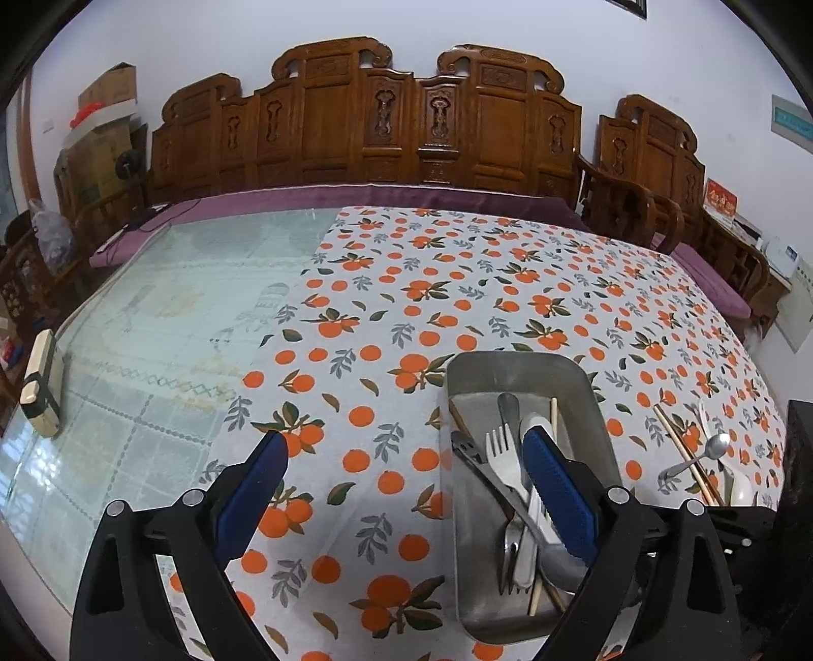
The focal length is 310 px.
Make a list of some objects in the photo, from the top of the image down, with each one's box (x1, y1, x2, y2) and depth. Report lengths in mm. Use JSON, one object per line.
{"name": "carved wooden sofa", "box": [148, 37, 655, 245], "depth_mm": 983}
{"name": "orange print tablecloth", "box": [201, 207, 785, 661], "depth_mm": 173}
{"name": "metal tray", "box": [440, 351, 621, 645], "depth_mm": 192}
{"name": "wooden chopstick", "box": [528, 398, 565, 617], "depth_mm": 157}
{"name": "white fork", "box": [485, 427, 528, 504], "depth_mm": 214}
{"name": "metal spoon", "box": [451, 430, 587, 595], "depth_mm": 139}
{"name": "metal fork", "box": [498, 513, 525, 594], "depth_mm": 177}

